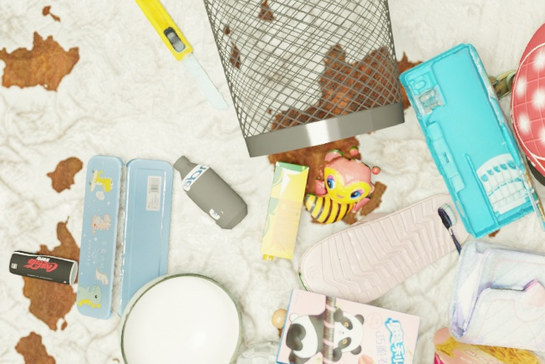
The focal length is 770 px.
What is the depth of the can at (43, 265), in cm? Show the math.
Edge pixels: (10, 260), (77, 273)
True span ≈ 8.8 cm
Span in pixels = √((77 − 10)² + (273 − 260)²) = 68 px
Depth = focal length × true span / span in pixels = 770 × 8.8 / 68 = 99.6 cm
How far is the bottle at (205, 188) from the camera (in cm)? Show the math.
Edge pixels: (177, 159), (240, 222)
True span ≈ 11.2 cm
Span in pixels = √((240 − 177)² + (222 − 159)²) = 89 px
Depth = focal length × true span / span in pixels = 770 × 11.2 / 89 = 96.9 cm
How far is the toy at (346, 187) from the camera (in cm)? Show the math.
Edge pixels: (357, 158), (324, 224)
True span ≈ 9.4 cm
Span in pixels = √((357 − 324)² + (224 − 158)²) = 74 px
Depth = focal length × true span / span in pixels = 770 × 9.4 / 74 = 97.8 cm
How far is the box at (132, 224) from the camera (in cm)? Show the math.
Edge pixels: (117, 157), (105, 319)
True span ≈ 20.5 cm
Span in pixels = √((117 − 105)² + (319 − 157)²) = 162 px
Depth = focal length × true span / span in pixels = 770 × 20.5 / 162 = 97.4 cm
